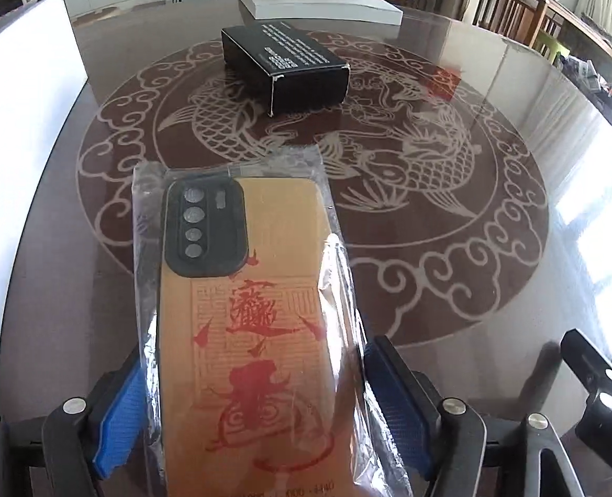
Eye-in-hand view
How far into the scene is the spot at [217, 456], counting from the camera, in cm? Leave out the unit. 8.4
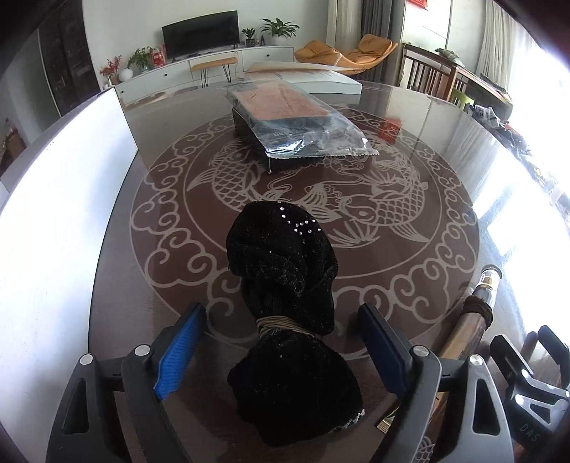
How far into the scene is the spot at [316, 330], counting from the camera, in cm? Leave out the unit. 9.3
